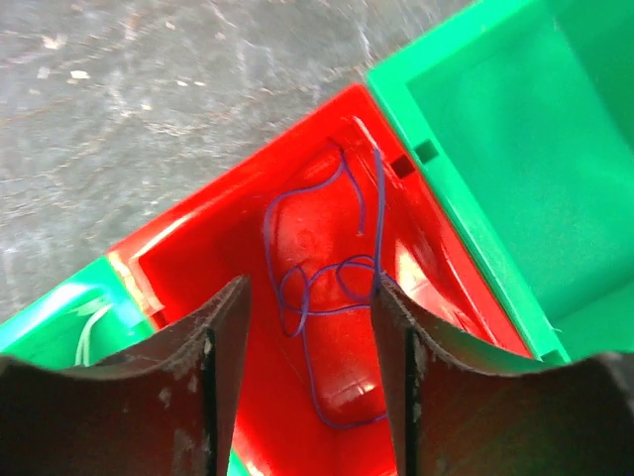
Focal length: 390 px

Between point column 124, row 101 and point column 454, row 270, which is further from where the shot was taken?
point column 124, row 101
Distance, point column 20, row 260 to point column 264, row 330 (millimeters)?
166
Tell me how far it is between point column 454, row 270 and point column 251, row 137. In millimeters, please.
138
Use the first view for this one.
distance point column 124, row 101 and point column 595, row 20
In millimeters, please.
247
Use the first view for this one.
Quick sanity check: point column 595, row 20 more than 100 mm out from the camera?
Yes
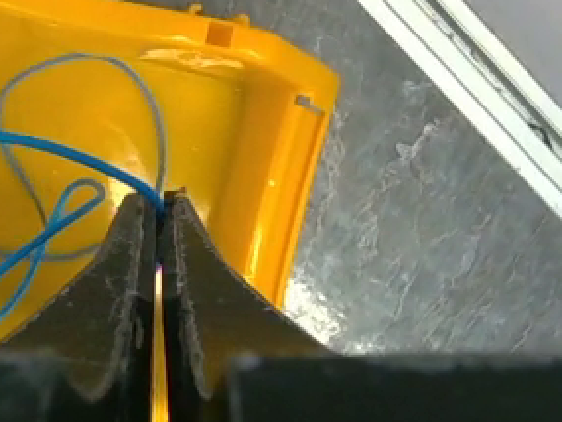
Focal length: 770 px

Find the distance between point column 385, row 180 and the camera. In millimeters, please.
323
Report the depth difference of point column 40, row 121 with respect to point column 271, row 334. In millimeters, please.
188
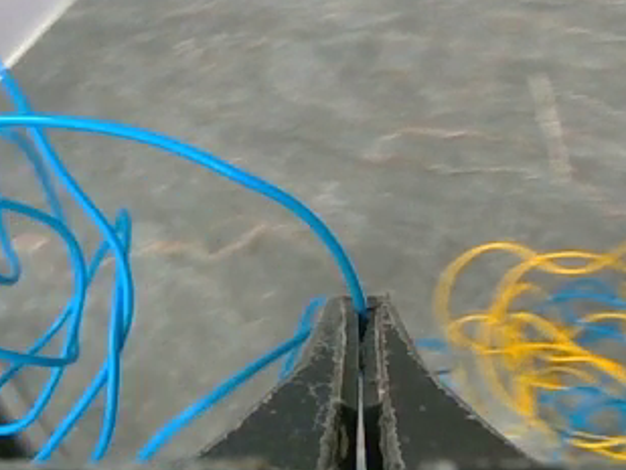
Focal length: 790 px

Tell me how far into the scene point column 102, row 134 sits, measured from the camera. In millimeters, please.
543
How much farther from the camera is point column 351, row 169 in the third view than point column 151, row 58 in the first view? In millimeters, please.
228
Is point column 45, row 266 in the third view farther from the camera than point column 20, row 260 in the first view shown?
Yes
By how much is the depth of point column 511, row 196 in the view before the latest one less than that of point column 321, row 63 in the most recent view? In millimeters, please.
150
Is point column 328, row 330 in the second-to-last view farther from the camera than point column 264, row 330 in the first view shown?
Yes
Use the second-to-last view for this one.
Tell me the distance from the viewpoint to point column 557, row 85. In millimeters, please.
355
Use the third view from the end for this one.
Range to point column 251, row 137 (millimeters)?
222
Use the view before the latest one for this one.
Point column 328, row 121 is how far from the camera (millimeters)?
273
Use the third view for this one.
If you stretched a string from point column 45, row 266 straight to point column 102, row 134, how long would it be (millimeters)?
96
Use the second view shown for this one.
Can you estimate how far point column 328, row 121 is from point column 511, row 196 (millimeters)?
108
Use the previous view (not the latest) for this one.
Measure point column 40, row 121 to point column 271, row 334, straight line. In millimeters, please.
213
